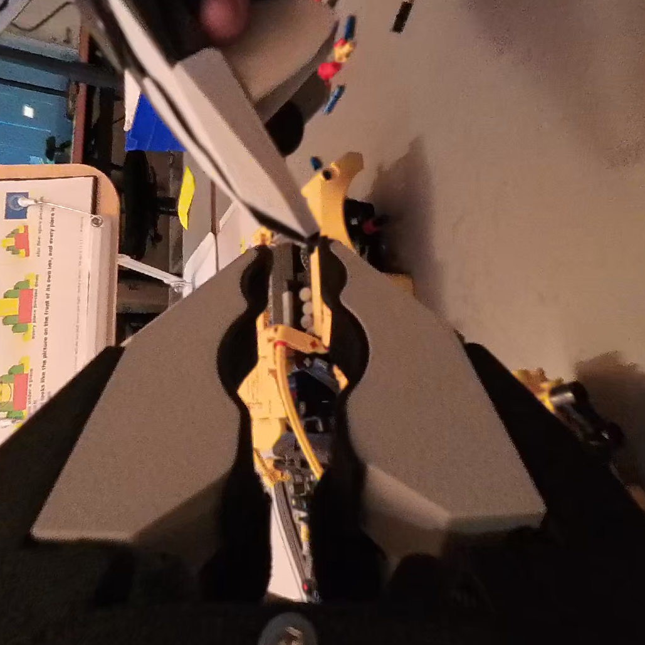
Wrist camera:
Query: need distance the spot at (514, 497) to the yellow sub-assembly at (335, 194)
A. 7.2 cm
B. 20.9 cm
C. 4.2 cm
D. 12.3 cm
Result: B
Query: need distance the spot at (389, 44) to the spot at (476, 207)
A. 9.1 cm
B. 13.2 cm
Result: B
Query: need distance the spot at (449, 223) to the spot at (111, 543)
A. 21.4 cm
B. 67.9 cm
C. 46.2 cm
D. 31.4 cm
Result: A
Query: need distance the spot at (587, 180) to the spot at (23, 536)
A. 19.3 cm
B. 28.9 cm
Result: A
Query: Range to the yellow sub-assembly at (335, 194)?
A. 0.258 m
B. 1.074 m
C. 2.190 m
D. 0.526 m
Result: A
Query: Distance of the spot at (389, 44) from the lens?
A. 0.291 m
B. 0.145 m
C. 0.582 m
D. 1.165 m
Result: A
